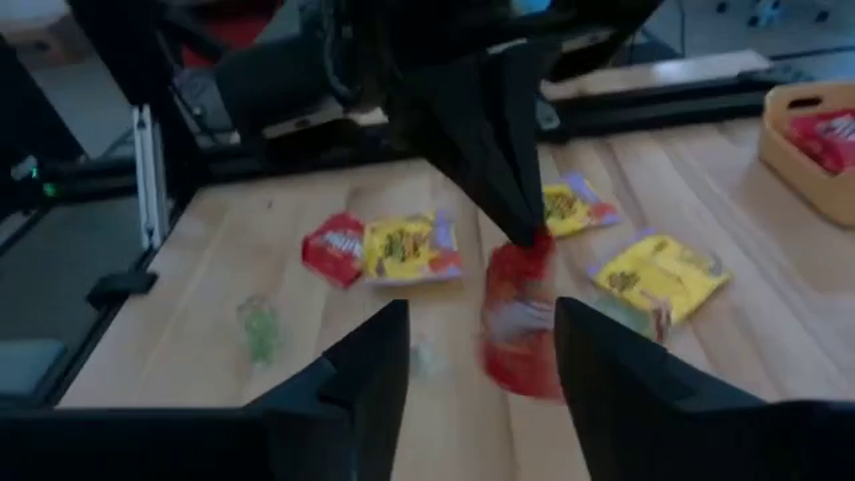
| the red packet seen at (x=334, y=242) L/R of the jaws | left |
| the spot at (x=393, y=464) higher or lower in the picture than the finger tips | lower |
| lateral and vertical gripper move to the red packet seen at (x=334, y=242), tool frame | left by 10 centimetres; down by 9 centimetres |
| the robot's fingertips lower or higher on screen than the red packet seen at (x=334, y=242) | lower |
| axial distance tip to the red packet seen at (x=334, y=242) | 29 centimetres |
